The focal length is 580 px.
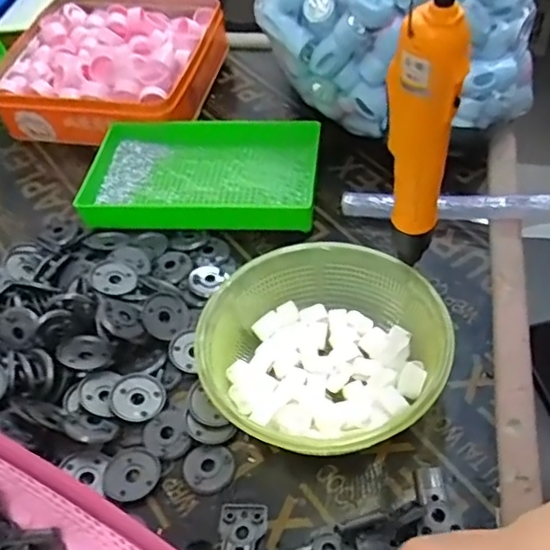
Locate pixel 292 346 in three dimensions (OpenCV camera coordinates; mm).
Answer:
(15, 61, 485)

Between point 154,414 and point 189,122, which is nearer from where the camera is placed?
point 154,414

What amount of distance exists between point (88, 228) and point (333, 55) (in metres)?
0.307

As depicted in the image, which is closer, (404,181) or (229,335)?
(404,181)

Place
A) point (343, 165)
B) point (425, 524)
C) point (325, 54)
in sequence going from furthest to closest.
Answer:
1. point (343, 165)
2. point (325, 54)
3. point (425, 524)

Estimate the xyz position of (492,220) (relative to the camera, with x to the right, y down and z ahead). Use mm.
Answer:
(222, -54, 585)

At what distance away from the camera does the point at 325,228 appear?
614 mm

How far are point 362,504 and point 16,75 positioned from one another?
664mm

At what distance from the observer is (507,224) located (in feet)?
1.894

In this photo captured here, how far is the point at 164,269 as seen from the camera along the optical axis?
579mm

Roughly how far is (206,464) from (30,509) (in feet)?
0.410

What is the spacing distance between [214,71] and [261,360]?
49.7cm

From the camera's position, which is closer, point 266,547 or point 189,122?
point 266,547

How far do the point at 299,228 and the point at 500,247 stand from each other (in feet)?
0.656

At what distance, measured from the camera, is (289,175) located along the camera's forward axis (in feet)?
2.174

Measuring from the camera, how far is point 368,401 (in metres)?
0.439

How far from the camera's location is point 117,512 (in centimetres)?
32.7

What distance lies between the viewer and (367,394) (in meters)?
0.445

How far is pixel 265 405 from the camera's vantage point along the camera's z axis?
0.451 m

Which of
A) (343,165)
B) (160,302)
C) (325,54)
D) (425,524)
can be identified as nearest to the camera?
(425,524)

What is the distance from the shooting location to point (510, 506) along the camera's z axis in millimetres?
387

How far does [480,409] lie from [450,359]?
68 millimetres

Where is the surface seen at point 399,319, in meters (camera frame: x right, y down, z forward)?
(0.107, 0.038, 0.485)
